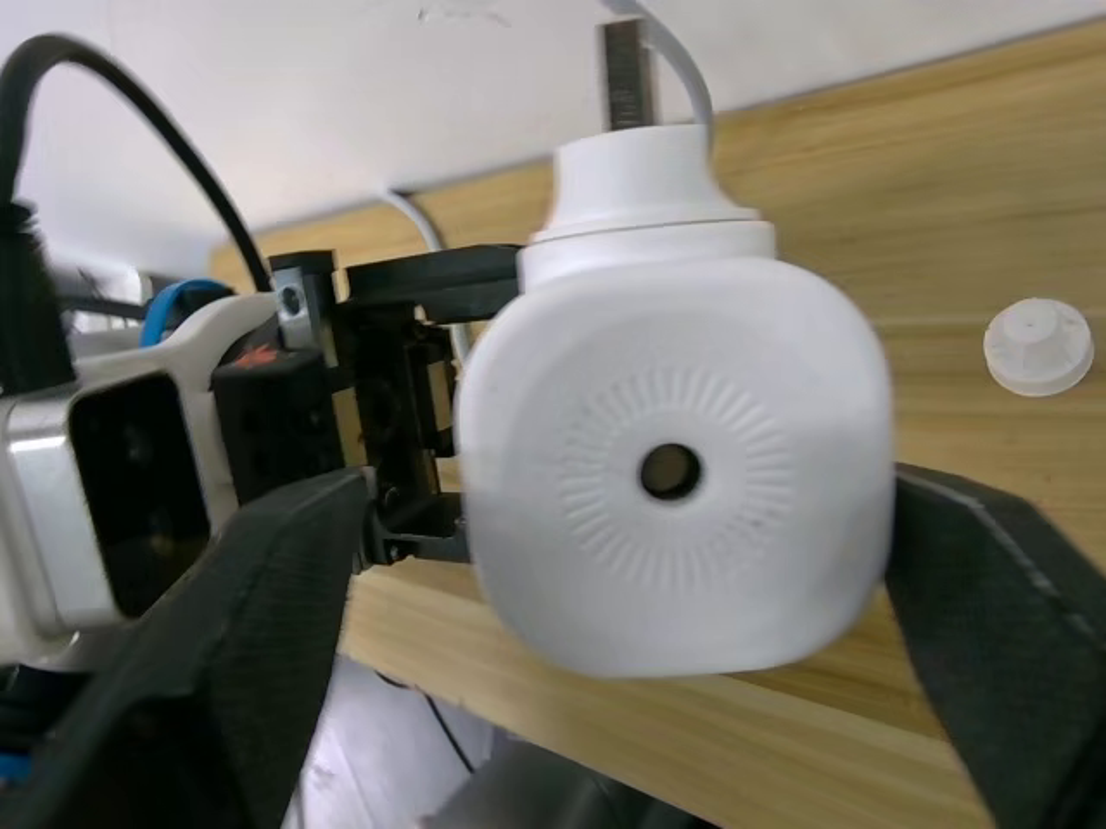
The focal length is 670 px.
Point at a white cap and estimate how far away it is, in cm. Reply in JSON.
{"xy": [1037, 344], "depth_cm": 20.3}
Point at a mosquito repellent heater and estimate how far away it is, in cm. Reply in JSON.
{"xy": [676, 477], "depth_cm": 8.7}
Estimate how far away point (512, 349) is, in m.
0.082
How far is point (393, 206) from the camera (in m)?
0.459
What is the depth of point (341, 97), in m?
0.349
